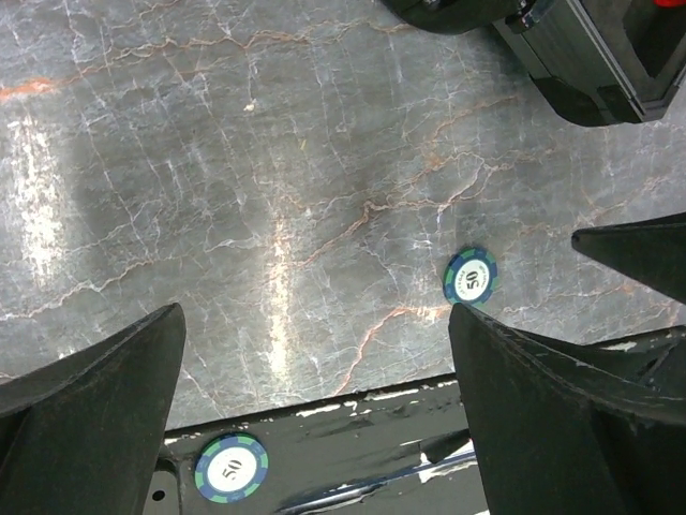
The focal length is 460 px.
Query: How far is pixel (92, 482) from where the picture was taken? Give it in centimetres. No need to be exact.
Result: around 9 centimetres
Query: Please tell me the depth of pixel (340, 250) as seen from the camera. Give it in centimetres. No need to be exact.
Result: around 25 centimetres
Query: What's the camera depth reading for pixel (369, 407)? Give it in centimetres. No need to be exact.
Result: around 28 centimetres
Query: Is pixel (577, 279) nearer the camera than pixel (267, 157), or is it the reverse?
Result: pixel (267, 157)
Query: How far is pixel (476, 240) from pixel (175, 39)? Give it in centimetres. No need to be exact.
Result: around 20 centimetres
